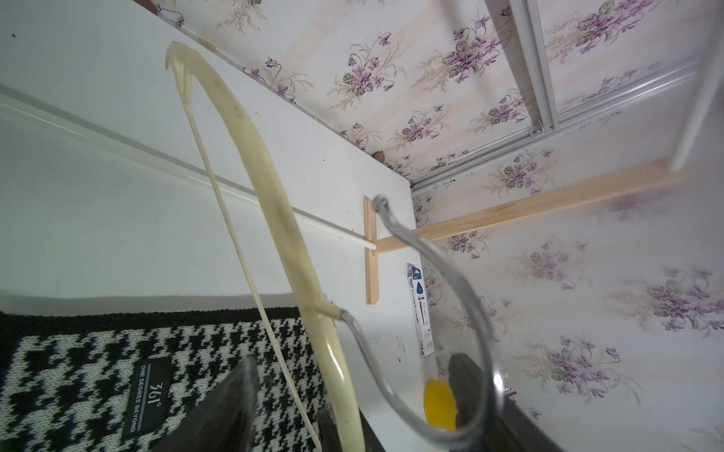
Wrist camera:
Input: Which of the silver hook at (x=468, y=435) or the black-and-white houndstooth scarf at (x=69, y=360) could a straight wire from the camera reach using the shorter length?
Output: The silver hook
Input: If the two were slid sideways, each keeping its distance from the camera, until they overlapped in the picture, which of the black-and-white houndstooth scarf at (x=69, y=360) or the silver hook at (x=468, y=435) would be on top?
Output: The silver hook
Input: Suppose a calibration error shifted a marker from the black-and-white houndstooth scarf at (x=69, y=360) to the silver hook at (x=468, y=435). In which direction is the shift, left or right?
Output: Right
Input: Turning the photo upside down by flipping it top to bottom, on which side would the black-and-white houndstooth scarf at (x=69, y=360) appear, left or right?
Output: Left
